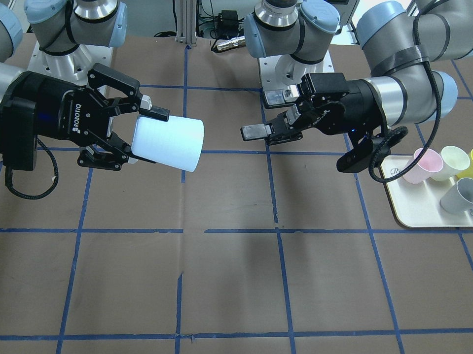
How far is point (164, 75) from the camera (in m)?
1.11
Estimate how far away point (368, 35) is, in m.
0.54
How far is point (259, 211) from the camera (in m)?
0.88
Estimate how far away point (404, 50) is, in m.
0.51
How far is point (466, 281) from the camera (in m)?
0.83
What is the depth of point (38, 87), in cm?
40.4
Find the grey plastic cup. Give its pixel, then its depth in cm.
(465, 192), 88.7 cm
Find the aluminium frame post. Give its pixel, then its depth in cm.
(186, 10), 109.4 cm
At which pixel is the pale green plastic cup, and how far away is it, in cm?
(454, 160), 93.2 cm
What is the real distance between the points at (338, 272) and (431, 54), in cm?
50.4
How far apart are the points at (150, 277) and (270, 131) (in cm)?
46.9
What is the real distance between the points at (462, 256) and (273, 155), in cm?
52.9
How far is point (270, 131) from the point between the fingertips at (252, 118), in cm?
6.4
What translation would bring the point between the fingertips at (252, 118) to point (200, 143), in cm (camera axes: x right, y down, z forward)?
-6.9, 3.4, -1.8
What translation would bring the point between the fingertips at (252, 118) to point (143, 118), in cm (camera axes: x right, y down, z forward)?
-14.1, 0.4, -2.4
